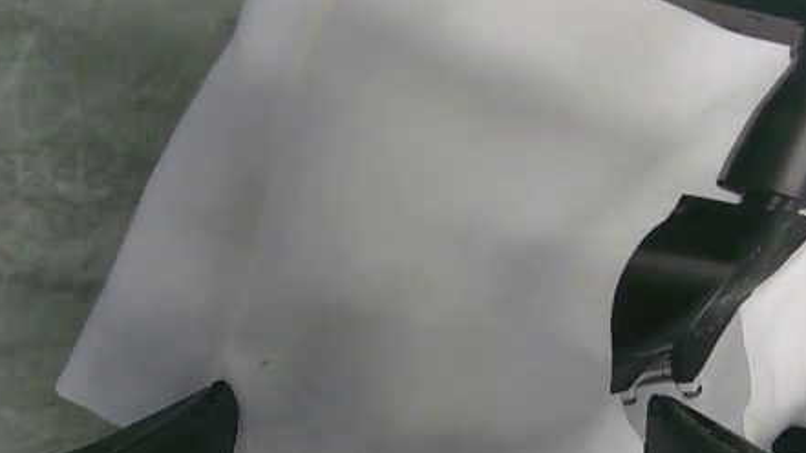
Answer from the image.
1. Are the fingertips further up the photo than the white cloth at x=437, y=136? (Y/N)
N.
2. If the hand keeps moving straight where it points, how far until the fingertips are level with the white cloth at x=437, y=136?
1.2 inches ahead.
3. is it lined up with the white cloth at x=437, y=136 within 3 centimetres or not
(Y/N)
N
